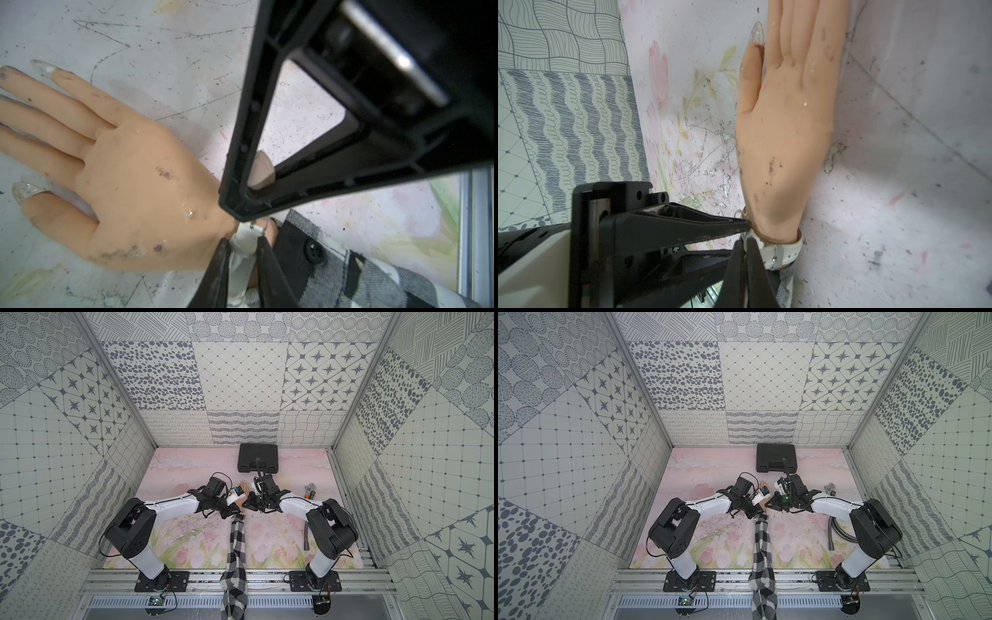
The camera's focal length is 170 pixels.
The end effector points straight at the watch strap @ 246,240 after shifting 1 millimeter to the right and 7 millimeters up.
